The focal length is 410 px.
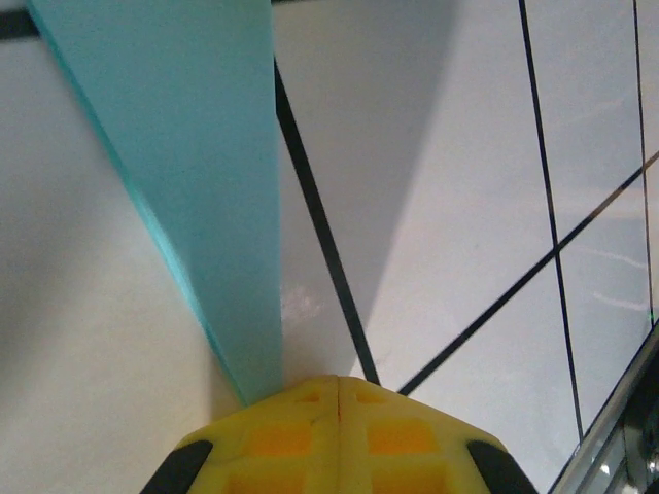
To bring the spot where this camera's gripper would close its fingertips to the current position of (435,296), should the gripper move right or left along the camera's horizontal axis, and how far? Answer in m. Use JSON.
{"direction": "right", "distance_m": 0.029}

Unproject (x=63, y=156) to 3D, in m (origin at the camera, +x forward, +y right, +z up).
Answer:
(0.061, -0.040, 0.014)

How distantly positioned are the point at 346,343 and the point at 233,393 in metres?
0.03

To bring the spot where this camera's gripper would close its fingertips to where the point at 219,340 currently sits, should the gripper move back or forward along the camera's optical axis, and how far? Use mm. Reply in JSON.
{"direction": "back", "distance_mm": 18}

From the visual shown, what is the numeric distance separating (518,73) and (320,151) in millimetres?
86

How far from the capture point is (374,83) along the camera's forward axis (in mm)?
97

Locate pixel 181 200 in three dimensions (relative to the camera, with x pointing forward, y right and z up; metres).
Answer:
(0.066, -0.024, 0.008)

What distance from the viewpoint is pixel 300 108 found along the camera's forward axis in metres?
0.09

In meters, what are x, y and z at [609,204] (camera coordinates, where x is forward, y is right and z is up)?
(0.187, 0.130, 0.021)

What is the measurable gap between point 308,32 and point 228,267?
0.05m

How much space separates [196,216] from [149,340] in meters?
0.02

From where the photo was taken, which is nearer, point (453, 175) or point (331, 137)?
point (331, 137)

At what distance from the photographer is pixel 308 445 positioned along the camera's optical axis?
2.66 inches

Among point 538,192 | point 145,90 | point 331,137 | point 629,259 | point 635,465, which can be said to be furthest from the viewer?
point 635,465

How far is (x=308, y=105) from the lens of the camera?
8.6 centimetres

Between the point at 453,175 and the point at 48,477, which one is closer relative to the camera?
the point at 48,477

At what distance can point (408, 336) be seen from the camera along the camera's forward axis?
0.11m

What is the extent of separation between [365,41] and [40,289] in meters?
0.08

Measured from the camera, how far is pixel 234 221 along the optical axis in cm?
7.3

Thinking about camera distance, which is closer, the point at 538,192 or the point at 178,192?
the point at 178,192

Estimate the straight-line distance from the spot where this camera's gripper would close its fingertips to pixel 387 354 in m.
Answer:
0.02

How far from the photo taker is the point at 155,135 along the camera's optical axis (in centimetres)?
6.2

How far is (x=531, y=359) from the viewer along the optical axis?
15.5 cm

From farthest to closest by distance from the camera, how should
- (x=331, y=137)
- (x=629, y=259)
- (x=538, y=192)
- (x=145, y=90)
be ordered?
1. (x=629, y=259)
2. (x=538, y=192)
3. (x=331, y=137)
4. (x=145, y=90)

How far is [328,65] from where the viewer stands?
0.09 meters

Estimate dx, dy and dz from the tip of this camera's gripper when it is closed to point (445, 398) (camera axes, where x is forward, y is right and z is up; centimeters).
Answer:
(3.0, 3.5, -1.1)

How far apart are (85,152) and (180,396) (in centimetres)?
4.5
